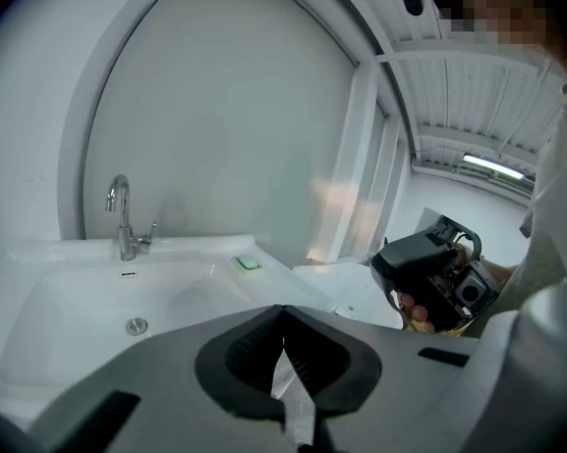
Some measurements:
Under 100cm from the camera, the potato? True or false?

no potato in this image

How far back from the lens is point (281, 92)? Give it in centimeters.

72.6

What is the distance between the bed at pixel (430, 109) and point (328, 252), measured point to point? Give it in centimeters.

not in view

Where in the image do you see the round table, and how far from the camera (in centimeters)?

no round table in this image

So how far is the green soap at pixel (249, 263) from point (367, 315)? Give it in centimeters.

59.5

